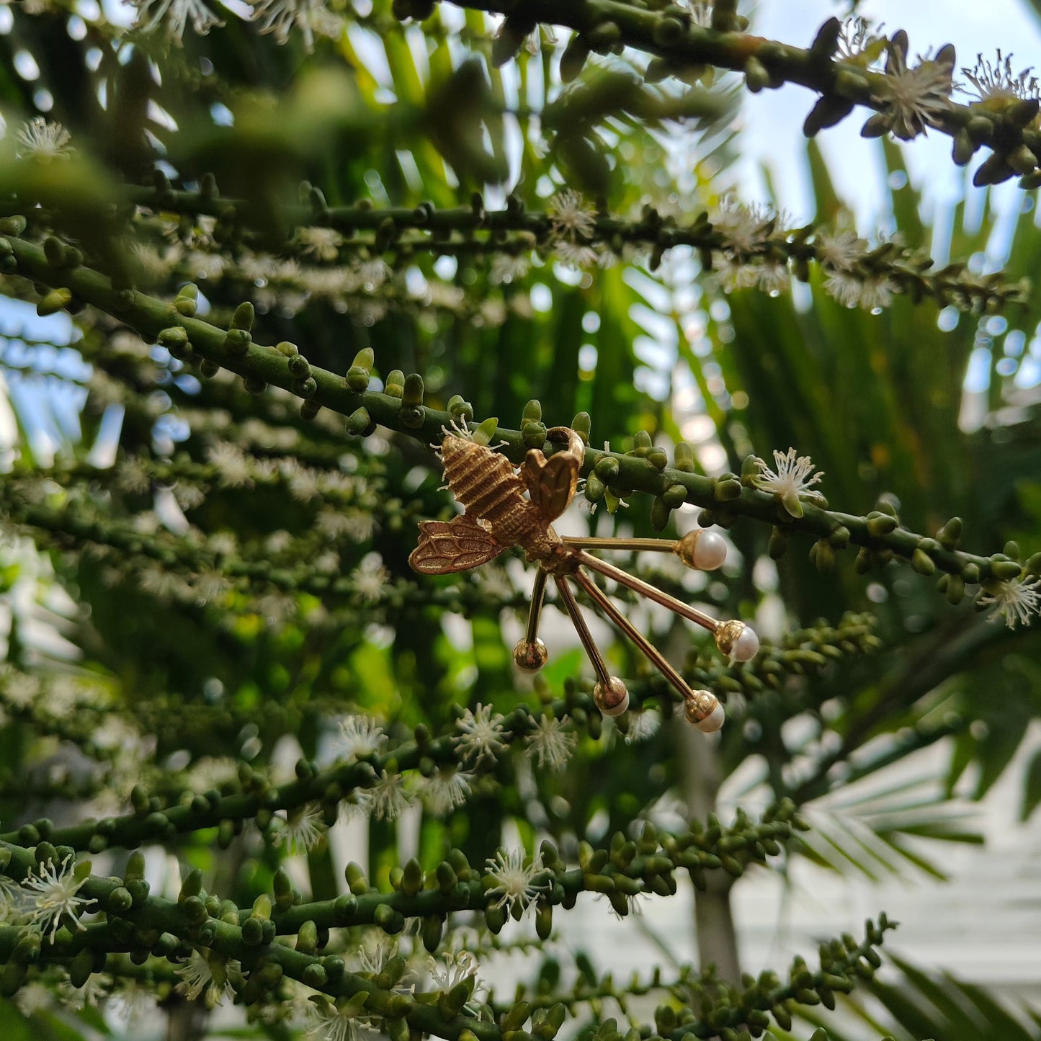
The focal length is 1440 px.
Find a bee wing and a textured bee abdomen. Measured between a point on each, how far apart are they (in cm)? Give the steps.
Bee wing: pixel (452, 547), depth ~ 21.1 cm
Textured bee abdomen: pixel (482, 480), depth ~ 19.5 cm
Difference across the image ~ 1.0 cm
Depth difference = 21.1 - 19.5 = 1.6 cm
Straight-line distance = sqrt(difference across the image**2 + depth difference**2) = sqrt(1.0**2 + 1.6**2) = 1.9 cm
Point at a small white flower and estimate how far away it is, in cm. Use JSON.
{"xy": [915, 89], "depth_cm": 19.3}
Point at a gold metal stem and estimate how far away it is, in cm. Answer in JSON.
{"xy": [648, 591], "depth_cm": 19.9}
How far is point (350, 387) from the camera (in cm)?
19.3
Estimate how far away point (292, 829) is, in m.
0.227
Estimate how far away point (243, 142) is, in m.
0.138
